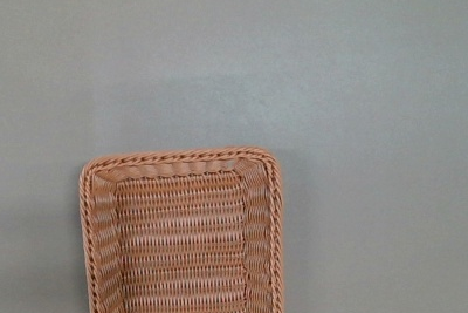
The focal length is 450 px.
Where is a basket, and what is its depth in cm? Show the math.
Location: (183, 239)
Edge pixels: (89, 288), (281, 275)
Size in the image = √((281 − 89)² + (288 − 275)²) = 192 px
True size ≈ 23.9 cm
Distance from the camera = focal length × true size ÷ size in the image = 450 × 23.9 ÷ 192 = 56.0 cm
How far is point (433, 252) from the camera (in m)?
0.611
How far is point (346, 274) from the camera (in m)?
0.617
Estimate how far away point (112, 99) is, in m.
0.584
